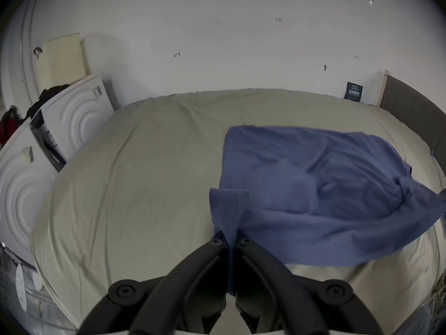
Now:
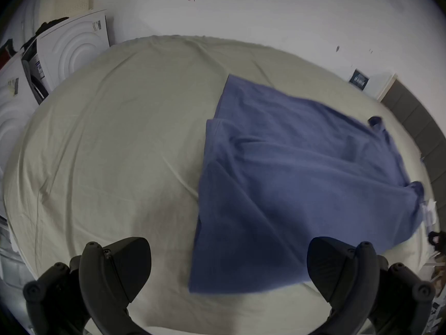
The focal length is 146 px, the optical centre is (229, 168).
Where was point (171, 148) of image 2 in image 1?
[180, 242]
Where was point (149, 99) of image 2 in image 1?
[157, 192]
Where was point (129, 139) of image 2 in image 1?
[148, 233]
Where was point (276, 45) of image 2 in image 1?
[266, 84]
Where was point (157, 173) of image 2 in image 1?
[174, 263]
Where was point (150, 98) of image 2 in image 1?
[157, 191]
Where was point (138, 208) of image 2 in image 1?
hidden
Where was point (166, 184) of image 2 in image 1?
hidden
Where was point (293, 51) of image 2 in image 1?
[283, 85]
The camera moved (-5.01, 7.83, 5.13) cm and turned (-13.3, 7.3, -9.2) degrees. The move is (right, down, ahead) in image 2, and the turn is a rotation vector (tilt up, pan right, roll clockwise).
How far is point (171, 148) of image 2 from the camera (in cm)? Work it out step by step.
In image 1: (180, 242)
Lens distortion: too large to triangulate
Depth ≈ 16.5 cm
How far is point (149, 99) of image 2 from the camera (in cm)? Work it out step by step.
In image 1: (157, 192)
Lens distortion: too large to triangulate
Depth ≈ 20.9 cm
